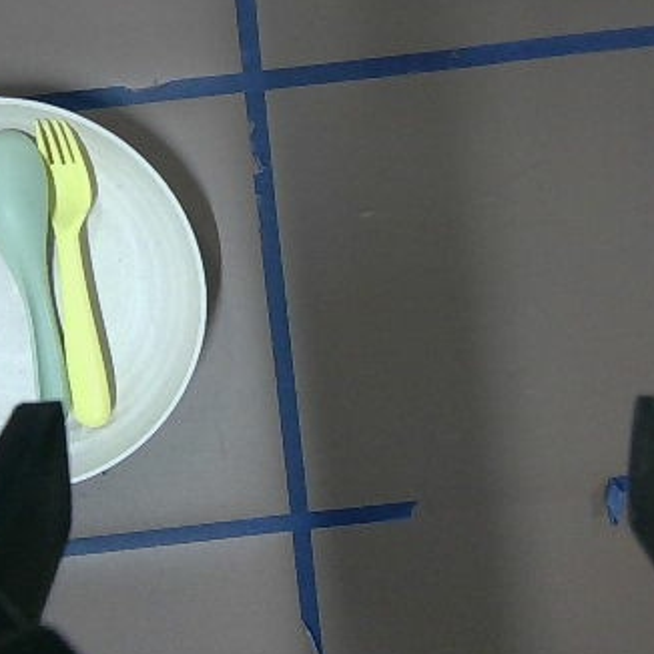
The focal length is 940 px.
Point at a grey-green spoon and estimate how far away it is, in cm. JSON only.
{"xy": [11, 165], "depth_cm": 45.1}
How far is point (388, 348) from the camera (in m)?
0.490
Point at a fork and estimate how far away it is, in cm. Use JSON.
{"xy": [59, 145], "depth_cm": 45.1}
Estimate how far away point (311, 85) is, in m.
0.467
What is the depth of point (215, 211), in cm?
47.8
